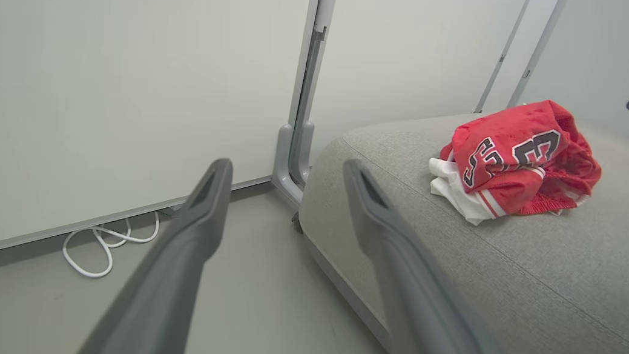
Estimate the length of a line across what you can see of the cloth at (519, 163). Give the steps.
Real span ≈ 21.2 cm
Endpoints: (430, 186), (589, 147)
Span in pixels = √((589 − 430)² + (186 − 147)²) = 164 px
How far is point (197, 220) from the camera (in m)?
0.077
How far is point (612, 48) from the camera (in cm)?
99.3
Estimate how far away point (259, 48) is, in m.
0.657
